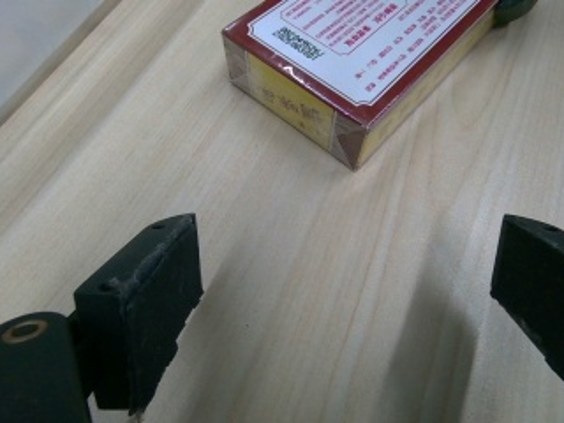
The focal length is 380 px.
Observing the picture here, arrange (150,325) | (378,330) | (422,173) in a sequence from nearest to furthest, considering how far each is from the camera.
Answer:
(150,325) → (378,330) → (422,173)

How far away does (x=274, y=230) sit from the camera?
120 mm

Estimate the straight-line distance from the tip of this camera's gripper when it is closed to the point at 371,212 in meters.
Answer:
0.016

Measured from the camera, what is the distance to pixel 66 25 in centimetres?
14.5

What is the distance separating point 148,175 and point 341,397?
8.9 centimetres

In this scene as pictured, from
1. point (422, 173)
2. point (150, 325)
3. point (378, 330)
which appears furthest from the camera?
point (422, 173)

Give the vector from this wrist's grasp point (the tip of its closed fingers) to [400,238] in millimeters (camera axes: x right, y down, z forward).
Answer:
(18, 1, 6)

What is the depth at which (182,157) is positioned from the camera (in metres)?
0.131

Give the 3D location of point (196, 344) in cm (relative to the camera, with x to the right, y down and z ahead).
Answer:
(-2.3, 3.6, 10.5)

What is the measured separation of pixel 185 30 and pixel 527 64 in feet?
0.468

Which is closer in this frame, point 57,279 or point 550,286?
point 550,286

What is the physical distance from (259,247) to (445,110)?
0.088 m

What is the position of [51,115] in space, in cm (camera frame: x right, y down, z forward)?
(-7.9, -3.3, 13.9)

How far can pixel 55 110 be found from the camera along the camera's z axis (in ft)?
0.460

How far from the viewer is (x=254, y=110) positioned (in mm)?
140

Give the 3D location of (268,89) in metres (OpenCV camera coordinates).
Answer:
(-0.004, -0.041, 0.129)

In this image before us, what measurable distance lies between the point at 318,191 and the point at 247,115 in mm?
39

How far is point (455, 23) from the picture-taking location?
0.128m

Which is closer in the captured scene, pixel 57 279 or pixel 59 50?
pixel 57 279

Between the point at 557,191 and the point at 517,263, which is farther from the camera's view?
the point at 557,191

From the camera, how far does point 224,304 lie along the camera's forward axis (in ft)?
0.361

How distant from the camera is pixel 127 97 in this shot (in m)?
0.143

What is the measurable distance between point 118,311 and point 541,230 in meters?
0.083

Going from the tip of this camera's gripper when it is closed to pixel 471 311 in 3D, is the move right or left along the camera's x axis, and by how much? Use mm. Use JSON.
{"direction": "right", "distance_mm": 36}

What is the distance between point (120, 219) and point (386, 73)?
0.308 feet

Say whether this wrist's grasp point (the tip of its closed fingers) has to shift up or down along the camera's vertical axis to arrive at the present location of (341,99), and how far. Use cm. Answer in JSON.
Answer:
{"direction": "up", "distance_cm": 4.1}

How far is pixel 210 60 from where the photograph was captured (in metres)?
0.151
